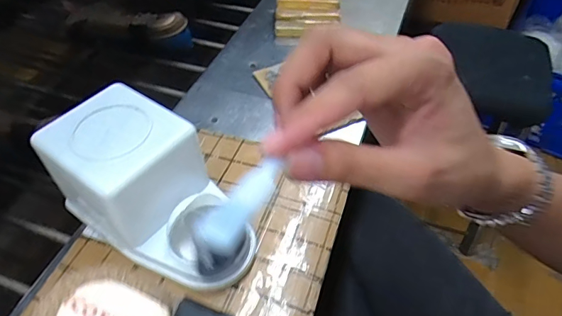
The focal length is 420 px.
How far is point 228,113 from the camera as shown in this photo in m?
0.52

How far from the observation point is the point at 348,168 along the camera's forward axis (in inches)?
6.82

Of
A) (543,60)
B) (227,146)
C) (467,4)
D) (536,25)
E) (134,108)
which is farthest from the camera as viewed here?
(536,25)

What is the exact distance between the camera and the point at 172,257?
346mm

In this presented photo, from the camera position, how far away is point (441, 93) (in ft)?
0.60

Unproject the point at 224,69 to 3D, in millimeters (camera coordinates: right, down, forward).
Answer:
(-80, -125, 589)

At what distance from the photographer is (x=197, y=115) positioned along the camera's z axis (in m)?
0.53

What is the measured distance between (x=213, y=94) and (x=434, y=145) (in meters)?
0.40

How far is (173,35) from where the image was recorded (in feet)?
2.15

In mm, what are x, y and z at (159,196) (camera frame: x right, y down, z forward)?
(-101, 32, 348)

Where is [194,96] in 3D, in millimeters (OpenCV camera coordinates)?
(-114, -82, 549)

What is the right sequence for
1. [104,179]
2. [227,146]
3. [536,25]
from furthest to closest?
1. [536,25]
2. [227,146]
3. [104,179]

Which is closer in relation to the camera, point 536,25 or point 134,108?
point 134,108

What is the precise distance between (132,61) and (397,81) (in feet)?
1.98

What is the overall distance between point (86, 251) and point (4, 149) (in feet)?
0.73

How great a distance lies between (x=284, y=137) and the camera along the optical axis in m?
0.16

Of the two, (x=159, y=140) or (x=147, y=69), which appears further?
(x=147, y=69)

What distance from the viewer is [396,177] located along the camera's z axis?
17.6 centimetres

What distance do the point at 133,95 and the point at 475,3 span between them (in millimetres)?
1242

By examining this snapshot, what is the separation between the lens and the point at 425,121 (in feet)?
0.62

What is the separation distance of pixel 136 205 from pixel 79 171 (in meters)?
0.05

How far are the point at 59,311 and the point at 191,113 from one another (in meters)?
0.38

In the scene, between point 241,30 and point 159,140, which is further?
point 241,30
